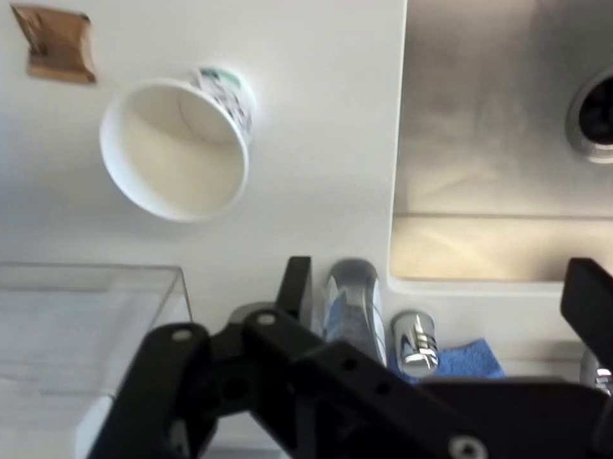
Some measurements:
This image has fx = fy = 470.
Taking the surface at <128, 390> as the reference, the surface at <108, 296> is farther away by 0.380 metres.
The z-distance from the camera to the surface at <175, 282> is 0.469 metres.
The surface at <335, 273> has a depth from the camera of 0.451 metres.
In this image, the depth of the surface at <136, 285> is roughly 0.478 metres.
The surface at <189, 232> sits 0.453 metres from the camera.
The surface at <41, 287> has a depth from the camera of 0.495 metres.
